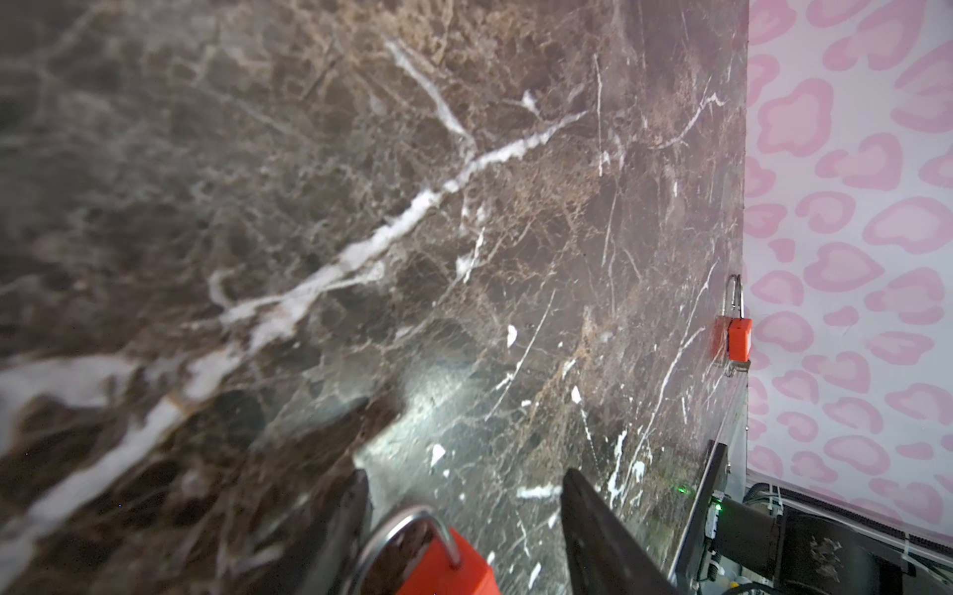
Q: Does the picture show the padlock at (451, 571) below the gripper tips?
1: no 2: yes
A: 2
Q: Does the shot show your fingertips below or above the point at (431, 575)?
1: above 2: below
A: 1
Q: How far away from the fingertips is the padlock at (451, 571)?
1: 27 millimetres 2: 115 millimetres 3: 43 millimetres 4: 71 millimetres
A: 1
